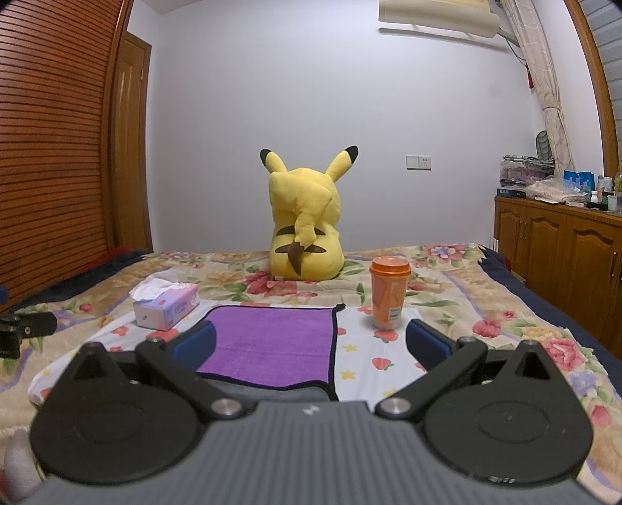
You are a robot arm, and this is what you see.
Measured across, the orange cup at pixel (x=389, y=270) comes to 6.6 centimetres.
The overall length of the orange cup at pixel (x=389, y=270) works out to 14.6 centimetres.
Along the camera's viewing axis, the floral bedspread at pixel (x=456, y=298) is 71.0 centimetres out.
Between the tissue box at pixel (x=163, y=312) and the yellow plush toy at pixel (x=305, y=249), the one that lies farther from the camera is the yellow plush toy.
